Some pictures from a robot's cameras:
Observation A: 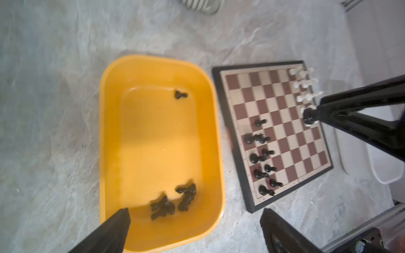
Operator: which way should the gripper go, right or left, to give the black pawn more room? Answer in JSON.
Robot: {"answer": "left"}
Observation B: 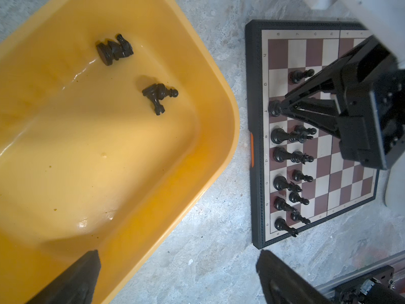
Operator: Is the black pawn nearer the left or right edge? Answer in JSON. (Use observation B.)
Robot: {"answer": "right"}
